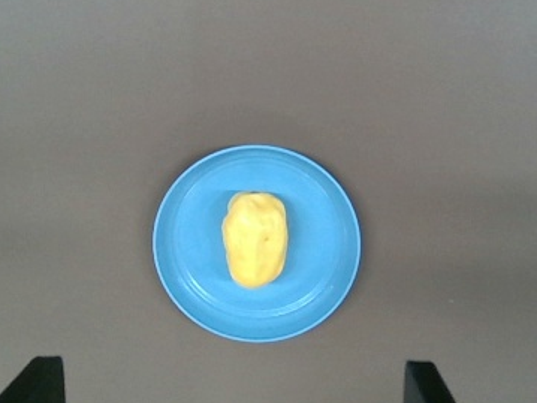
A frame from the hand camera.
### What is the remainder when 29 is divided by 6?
It is 5

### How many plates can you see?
There is one plate.

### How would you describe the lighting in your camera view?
Soft and fairly even

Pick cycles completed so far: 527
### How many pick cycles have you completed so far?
527 pick cycles

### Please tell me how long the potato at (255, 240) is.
88 mm

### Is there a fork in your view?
No, there is no fork in view.

